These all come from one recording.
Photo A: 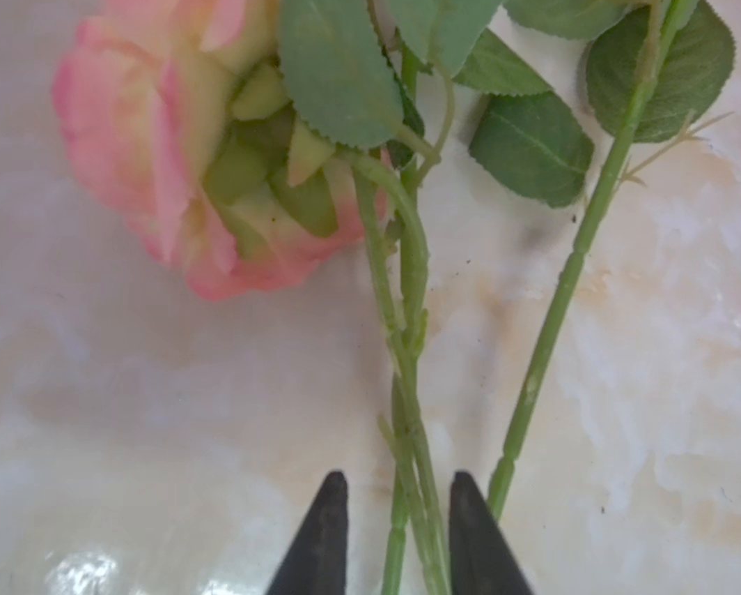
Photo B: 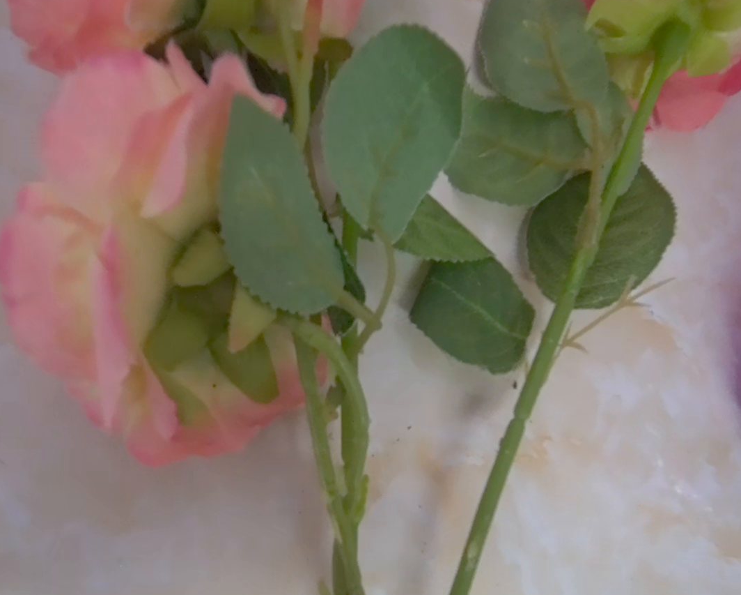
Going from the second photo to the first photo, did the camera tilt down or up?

down

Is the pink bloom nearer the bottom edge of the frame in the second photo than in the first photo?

yes

